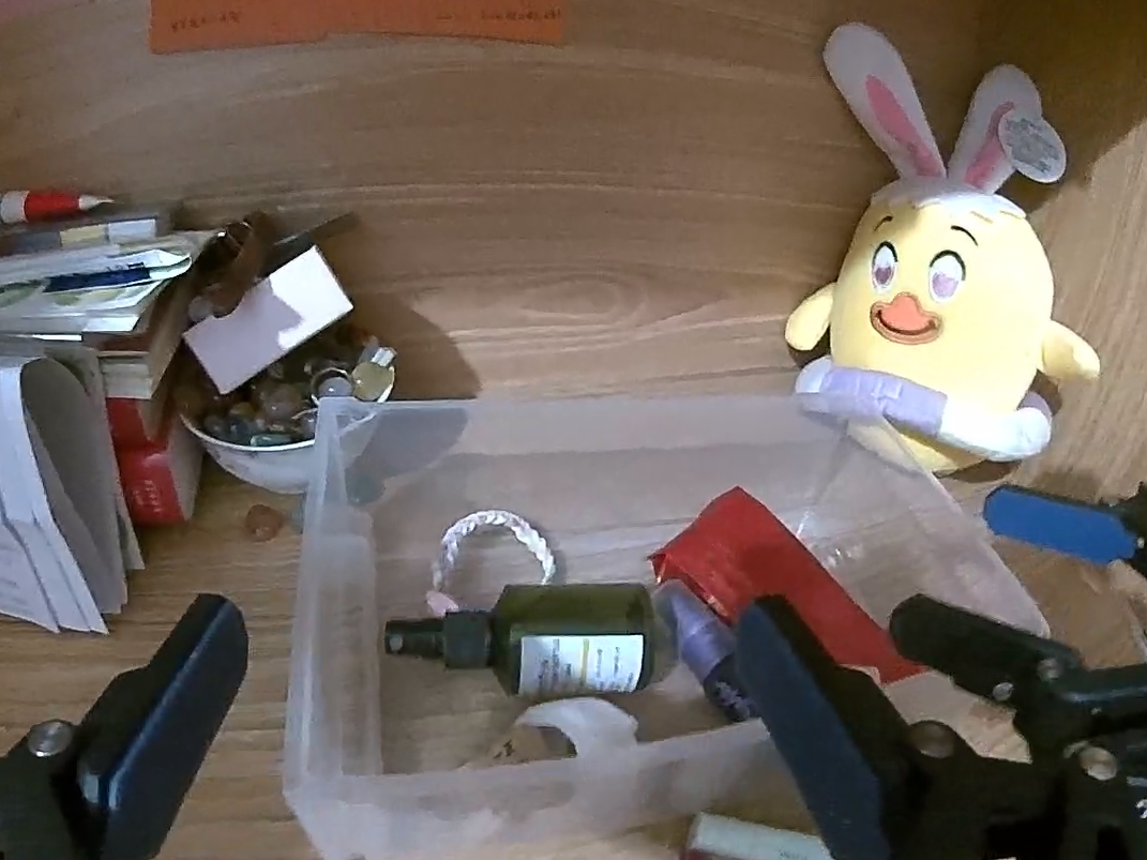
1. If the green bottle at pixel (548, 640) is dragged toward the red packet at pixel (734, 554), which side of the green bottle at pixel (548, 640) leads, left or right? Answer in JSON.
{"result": "right"}
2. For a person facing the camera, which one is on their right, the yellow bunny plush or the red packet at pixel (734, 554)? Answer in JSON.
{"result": "the red packet"}
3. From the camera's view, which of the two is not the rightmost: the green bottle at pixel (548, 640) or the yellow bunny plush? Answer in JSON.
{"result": "the green bottle"}
